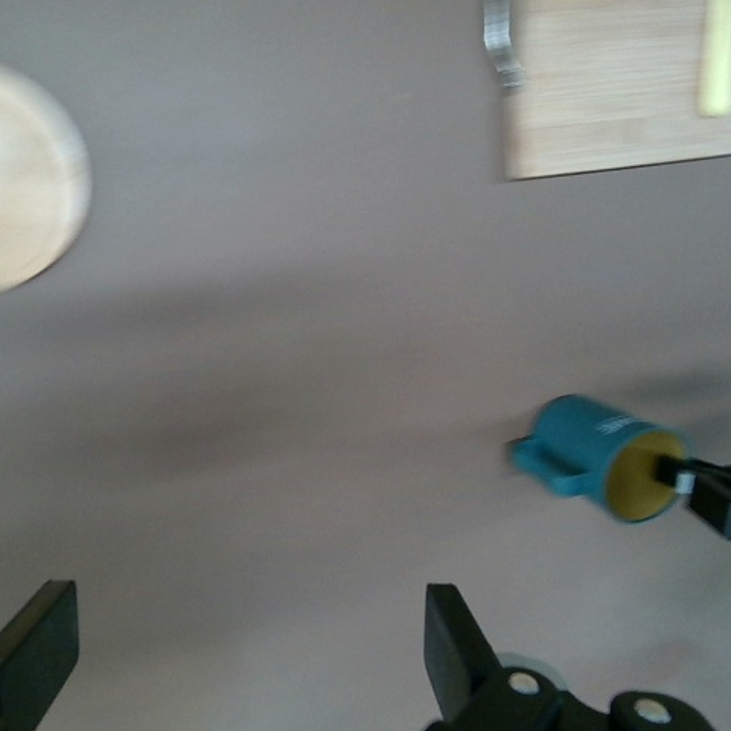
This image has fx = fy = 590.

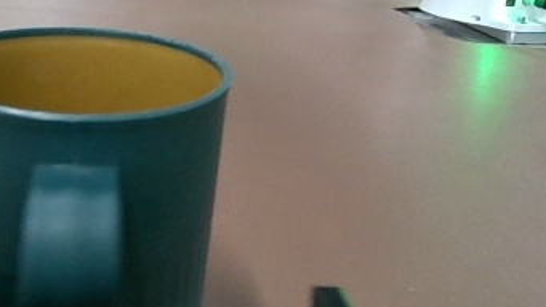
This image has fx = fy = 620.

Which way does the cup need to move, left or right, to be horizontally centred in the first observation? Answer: Left
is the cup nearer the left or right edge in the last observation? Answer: Left
